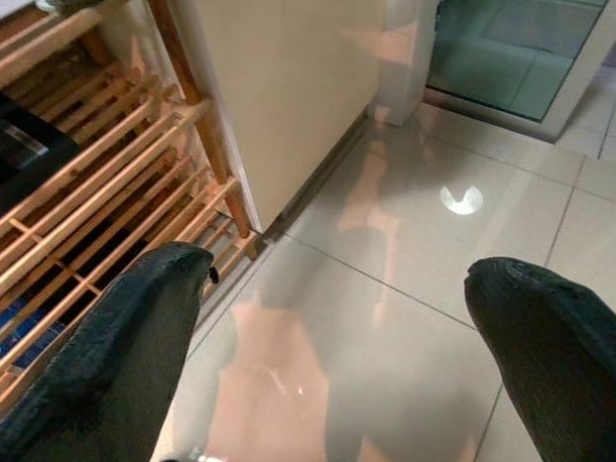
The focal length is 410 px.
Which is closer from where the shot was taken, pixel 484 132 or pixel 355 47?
pixel 355 47

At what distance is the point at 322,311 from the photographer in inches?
34.30

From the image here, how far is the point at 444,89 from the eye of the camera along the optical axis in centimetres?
115.5

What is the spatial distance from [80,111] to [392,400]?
720 millimetres

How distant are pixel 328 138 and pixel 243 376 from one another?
0.54 metres

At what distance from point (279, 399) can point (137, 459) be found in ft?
2.55

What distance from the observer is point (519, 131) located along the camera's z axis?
107.3cm

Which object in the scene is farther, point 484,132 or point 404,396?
point 484,132

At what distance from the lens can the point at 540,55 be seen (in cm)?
97.1

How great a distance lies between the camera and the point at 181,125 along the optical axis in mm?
572

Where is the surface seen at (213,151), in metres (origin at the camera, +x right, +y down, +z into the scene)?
(-0.151, -0.126, 0.650)

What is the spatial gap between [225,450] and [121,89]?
0.64m

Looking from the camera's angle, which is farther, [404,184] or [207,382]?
[404,184]

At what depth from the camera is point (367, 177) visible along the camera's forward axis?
3.411 ft

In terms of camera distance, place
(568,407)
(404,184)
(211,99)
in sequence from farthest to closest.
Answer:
(404,184)
(211,99)
(568,407)

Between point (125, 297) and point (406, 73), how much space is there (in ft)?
3.35

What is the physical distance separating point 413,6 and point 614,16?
0.40 meters

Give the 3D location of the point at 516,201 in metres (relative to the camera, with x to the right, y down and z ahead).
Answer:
(0.497, -0.071, 0.966)

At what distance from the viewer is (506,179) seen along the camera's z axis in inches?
39.48

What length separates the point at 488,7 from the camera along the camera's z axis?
0.97m

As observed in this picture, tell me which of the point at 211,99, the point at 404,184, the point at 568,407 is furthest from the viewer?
the point at 404,184

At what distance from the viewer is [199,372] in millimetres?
824

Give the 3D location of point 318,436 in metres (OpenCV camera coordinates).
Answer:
(0.019, 0.378, 0.753)
